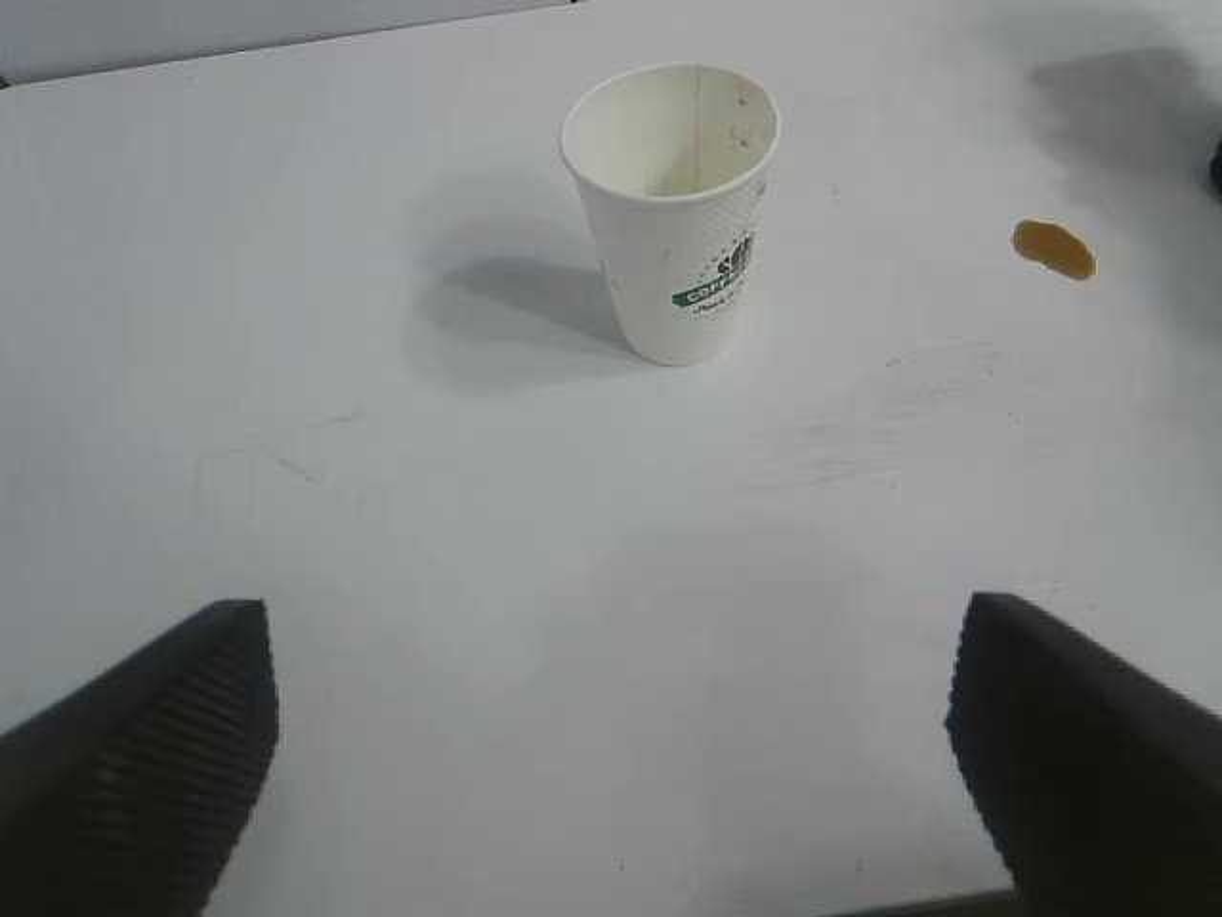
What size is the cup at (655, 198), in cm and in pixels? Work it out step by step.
True size ≈ 12.3 cm
Edge pixels: (624, 335), (686, 65)
Apparent size = sqrt((686 - 624)^2 + (335 - 65)^2) = 277 px
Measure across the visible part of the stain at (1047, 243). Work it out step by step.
True size ≈ 4.3 cm
Edge pixels: (1015, 229), (1095, 265)
Apparent size = sqrt((1095 - 1015)^2 + (265 - 229)^2) = 88 px
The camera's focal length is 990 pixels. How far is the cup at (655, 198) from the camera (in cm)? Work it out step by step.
Distance from the camera = focal length * true size / apparent size = 990 * 12.3 / 277 = 44.0 cm
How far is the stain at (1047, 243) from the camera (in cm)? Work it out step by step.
Distance from the camera = focal length * true size / apparent size = 990 * 4.3 / 88 = 48.4 cm
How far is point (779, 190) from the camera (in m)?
0.55
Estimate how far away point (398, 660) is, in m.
0.40
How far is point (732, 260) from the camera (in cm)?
42.2
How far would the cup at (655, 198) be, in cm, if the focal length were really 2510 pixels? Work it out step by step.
Distance from the camera = focal length * true size / apparent size = 2510 * 12.3 / 277 = 111.5 cm
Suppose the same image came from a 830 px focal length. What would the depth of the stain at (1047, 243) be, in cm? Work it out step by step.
Distance from the camera = focal length * true size / apparent size = 830 * 4.3 / 88 = 40.6 cm
